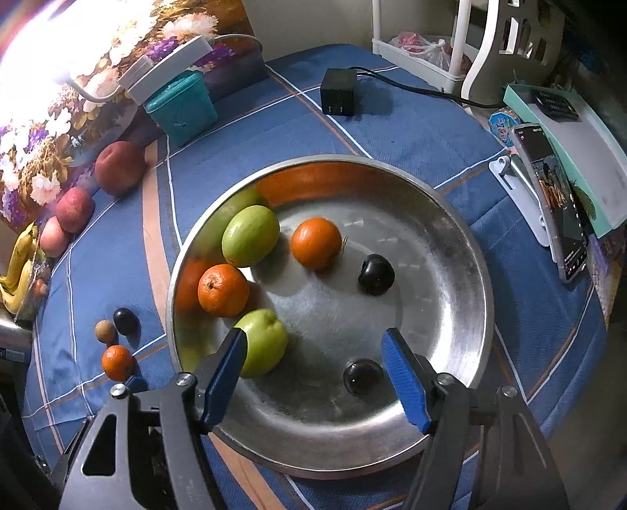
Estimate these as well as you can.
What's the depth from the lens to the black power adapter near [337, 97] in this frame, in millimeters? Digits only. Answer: 213
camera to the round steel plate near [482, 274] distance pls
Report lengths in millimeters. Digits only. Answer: 133
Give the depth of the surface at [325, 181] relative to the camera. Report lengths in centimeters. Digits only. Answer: 18.8
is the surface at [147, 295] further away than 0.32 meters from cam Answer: No
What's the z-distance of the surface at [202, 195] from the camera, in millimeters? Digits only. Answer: 221
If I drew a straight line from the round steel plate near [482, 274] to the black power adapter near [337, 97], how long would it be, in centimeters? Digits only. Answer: 22.5
